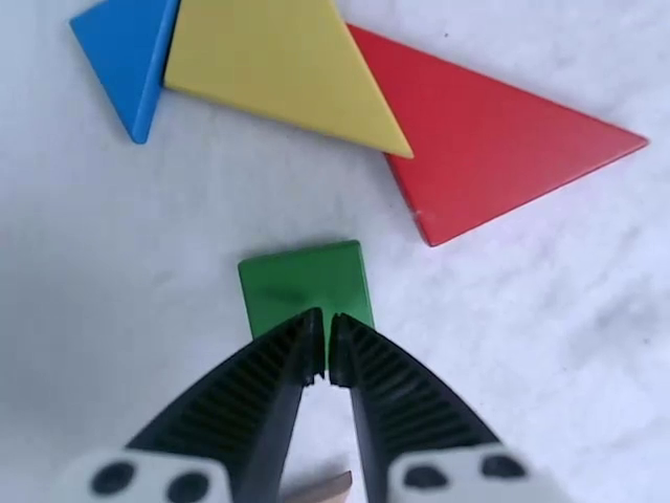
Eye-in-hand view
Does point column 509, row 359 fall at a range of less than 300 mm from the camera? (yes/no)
Yes
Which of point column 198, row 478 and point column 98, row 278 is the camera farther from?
Point column 98, row 278
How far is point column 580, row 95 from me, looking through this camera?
137 mm
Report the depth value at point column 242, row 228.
136 mm
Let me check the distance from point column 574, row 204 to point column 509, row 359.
51 mm
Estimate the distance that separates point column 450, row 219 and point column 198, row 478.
91 mm
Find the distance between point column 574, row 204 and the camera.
142 mm
